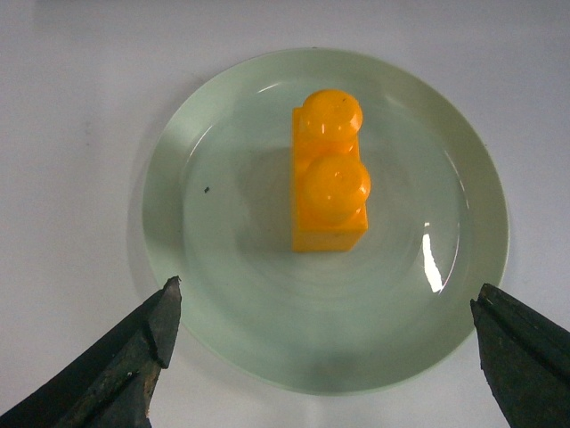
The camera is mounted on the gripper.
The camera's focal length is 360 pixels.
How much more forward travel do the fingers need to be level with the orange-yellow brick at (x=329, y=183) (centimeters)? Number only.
5.6
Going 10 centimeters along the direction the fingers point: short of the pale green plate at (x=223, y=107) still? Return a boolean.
true
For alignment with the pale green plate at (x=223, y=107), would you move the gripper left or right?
left
